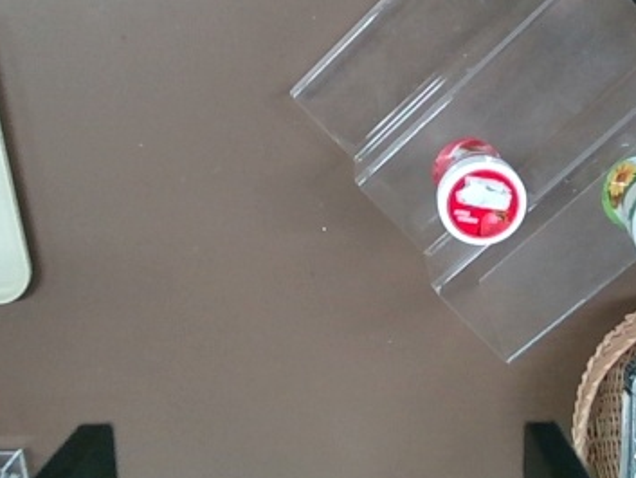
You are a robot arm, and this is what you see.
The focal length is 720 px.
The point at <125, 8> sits 575 millimetres from the camera.
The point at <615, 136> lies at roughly 568 millimetres from the camera.
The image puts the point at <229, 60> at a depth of 581 millimetres.
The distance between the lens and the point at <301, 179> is 612 millimetres.
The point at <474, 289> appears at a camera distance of 602 millimetres.
